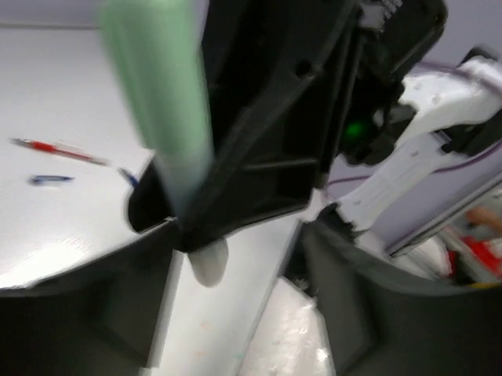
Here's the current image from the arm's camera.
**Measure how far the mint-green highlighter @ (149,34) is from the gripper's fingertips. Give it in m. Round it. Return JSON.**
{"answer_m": 0.10}

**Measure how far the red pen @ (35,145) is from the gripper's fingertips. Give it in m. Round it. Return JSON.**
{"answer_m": 0.44}

